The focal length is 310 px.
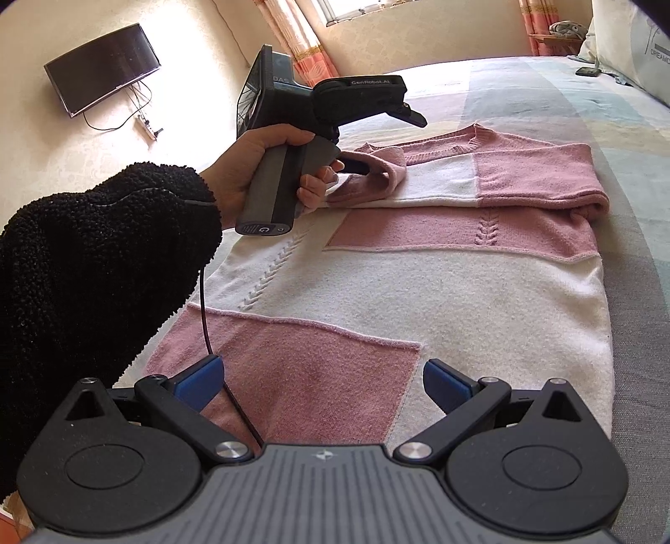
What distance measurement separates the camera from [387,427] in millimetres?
184

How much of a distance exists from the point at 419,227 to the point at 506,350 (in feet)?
0.547

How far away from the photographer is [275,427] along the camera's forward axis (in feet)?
0.704

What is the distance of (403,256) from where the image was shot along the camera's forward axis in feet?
0.949

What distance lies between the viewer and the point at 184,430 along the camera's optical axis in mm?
62

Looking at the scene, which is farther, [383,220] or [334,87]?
[383,220]

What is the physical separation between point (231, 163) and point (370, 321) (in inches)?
6.87

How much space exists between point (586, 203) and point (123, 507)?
347mm

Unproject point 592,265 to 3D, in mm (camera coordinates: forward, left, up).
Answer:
(181, -215, 18)

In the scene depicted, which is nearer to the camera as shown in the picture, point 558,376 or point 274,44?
point 558,376

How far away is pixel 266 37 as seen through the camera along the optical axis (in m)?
2.071

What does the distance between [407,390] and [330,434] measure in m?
0.060

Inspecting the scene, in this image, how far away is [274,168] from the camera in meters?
0.246

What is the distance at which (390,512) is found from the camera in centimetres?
4.1

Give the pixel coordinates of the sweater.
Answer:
[419,293]

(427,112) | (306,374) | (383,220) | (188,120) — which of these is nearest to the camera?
(306,374)

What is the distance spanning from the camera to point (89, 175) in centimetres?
134.9

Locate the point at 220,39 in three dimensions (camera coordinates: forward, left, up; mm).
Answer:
(1883, 876, 2083)
